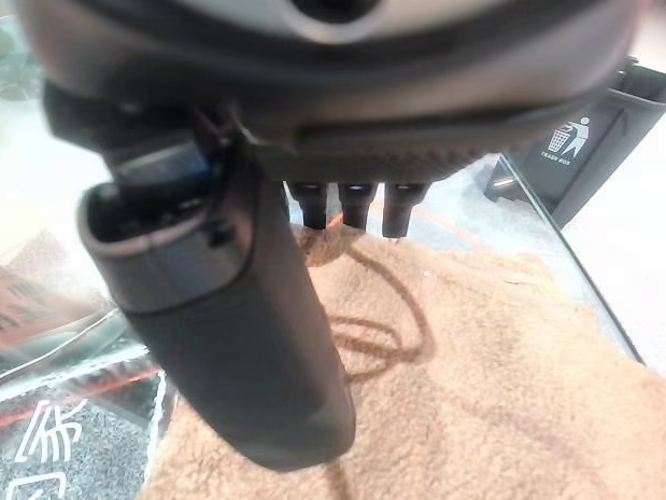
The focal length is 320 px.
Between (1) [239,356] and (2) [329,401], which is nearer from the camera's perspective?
(1) [239,356]

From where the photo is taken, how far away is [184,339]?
0.06m

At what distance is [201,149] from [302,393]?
61 mm

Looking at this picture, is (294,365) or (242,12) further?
(294,365)

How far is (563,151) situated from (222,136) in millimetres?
935

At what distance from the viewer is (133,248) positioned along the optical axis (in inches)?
2.02

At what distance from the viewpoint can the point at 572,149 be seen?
0.76m

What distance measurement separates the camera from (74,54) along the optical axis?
0.04m

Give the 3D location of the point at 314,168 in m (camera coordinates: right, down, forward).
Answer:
(-0.003, -0.015, 0.062)

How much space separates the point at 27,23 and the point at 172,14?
20mm

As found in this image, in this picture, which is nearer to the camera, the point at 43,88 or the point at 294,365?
the point at 43,88

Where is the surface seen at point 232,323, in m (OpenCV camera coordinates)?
(-0.019, 0.014, 0.061)

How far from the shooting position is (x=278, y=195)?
6.6 centimetres

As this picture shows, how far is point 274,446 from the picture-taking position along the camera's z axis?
0.09 metres

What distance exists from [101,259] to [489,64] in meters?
0.06

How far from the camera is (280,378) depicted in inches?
2.93

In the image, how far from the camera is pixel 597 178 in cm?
78.6
